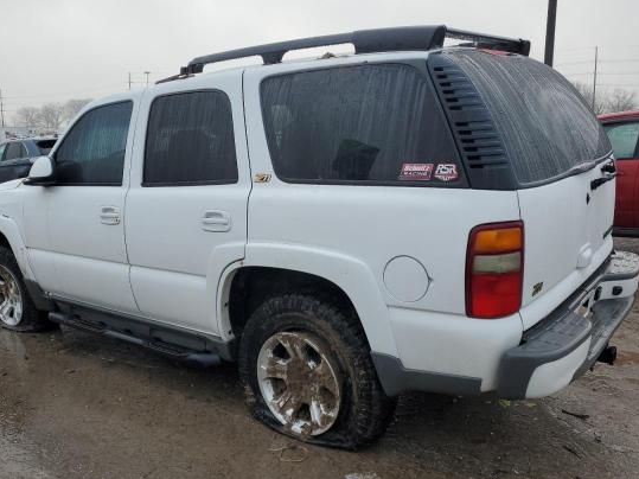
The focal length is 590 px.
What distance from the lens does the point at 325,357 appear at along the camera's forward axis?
2877mm

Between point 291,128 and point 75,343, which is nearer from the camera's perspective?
point 291,128

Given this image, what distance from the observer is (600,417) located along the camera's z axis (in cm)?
338

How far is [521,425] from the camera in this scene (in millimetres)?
3314

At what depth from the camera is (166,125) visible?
11.5 feet

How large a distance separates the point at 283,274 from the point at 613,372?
2.43 m

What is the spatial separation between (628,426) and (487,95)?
2050 mm

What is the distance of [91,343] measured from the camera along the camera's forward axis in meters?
4.78

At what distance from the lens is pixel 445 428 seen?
10.8ft

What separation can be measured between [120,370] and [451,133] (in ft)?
9.75

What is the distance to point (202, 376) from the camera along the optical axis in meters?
4.06

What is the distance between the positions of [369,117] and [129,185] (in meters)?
1.68

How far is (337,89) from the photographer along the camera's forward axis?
281 centimetres

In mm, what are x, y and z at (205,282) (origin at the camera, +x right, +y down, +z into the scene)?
(-622, 236, 3217)

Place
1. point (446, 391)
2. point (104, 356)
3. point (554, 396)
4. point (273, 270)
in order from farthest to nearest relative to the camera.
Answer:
1. point (104, 356)
2. point (554, 396)
3. point (273, 270)
4. point (446, 391)

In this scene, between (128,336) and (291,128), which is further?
(128,336)

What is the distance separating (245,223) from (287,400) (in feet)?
3.19

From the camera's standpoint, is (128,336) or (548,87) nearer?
(548,87)

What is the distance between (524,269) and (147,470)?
80.1 inches

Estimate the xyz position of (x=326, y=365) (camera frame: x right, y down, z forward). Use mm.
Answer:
(34, 621, 2914)

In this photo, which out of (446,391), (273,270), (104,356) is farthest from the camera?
(104,356)

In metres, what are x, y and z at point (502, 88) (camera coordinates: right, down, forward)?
(0.81, -0.68, 2.68)

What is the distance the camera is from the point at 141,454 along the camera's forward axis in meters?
3.06
